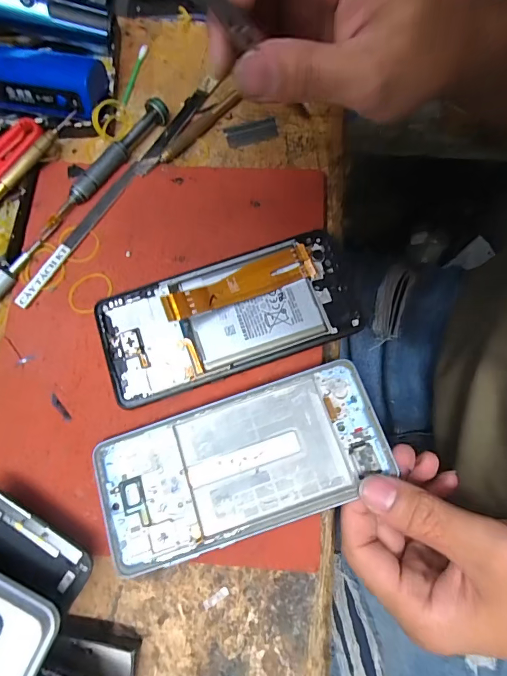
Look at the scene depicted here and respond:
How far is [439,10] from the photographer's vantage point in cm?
17.5

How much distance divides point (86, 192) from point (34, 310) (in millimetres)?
87

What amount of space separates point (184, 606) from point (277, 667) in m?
0.058

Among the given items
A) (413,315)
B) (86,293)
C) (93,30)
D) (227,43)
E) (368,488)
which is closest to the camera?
(227,43)

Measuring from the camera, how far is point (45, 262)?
0.859 feet

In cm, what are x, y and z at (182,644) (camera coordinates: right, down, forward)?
(-3.8, 16.4, 21.2)

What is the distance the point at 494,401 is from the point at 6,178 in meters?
0.382

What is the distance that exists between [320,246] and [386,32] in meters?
0.115

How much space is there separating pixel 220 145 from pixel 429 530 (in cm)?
27.8

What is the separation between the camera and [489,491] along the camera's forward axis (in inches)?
12.23

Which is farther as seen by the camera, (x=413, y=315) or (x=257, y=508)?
(x=413, y=315)

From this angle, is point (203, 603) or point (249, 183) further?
point (249, 183)

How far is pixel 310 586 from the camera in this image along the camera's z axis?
0.220m

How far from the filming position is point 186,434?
0.231 meters

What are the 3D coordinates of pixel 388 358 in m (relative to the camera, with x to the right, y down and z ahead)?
(0.141, 0.021, 0.420)

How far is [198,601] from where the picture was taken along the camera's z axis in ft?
0.715

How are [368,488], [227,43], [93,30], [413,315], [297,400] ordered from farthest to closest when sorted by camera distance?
[413,315] > [93,30] > [297,400] > [368,488] > [227,43]

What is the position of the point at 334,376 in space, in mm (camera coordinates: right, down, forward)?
(47, 22, 233)

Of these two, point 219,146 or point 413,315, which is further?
point 413,315

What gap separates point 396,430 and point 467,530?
22.4 cm

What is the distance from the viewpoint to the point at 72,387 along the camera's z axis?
0.244 meters

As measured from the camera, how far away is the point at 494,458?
0.306 metres

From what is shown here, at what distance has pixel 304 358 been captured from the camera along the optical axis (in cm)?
25.1
